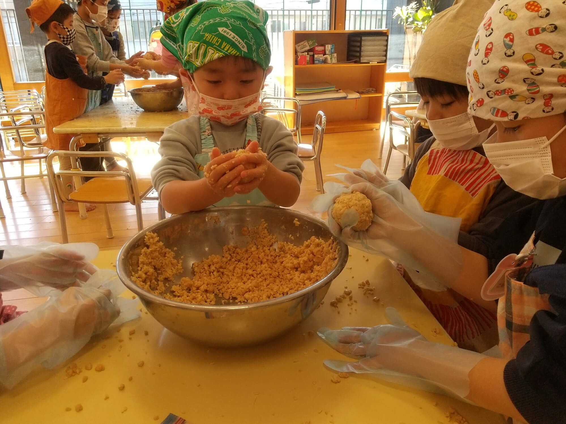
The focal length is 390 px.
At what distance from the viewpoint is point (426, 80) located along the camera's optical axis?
95 centimetres

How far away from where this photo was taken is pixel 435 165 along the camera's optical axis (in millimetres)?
1083

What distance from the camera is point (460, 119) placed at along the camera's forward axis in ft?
3.10

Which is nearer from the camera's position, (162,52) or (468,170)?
(468,170)

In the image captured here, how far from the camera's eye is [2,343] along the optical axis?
2.23ft

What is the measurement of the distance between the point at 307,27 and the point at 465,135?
5270 mm

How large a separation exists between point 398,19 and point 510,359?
6117mm

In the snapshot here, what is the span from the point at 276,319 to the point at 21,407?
1.43 ft

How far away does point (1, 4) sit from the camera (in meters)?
4.59

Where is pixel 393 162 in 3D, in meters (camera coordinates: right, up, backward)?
(1.23, 0.55, -4.34)

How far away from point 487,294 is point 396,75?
19.4ft

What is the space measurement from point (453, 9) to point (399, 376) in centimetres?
83

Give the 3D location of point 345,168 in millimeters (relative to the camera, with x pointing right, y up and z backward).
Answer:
(151, 105, -953)

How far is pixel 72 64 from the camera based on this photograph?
2.66m

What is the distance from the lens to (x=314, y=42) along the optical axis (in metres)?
4.96

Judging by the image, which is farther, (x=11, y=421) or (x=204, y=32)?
(x=204, y=32)

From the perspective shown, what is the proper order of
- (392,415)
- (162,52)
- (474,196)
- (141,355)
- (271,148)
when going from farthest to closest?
(162,52), (271,148), (474,196), (141,355), (392,415)

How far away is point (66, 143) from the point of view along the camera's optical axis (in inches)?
113

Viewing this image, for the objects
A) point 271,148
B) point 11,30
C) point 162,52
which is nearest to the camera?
point 271,148

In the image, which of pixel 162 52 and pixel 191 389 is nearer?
pixel 191 389

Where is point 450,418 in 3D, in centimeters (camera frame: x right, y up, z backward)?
(26, -32, -60)

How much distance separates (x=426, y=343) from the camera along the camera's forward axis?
0.69 m

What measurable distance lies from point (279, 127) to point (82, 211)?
235 centimetres
